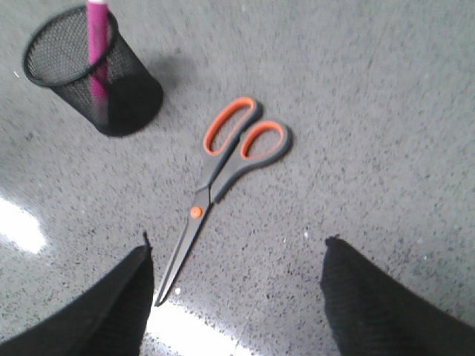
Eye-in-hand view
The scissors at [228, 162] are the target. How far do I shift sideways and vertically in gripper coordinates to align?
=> 0.008 m left, 0.034 m down.
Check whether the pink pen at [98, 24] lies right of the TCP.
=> No.
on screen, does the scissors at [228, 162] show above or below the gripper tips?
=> Above.
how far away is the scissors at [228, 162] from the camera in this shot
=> 0.317 m.
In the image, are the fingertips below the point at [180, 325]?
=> No.
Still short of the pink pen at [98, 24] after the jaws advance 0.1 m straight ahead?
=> Yes.
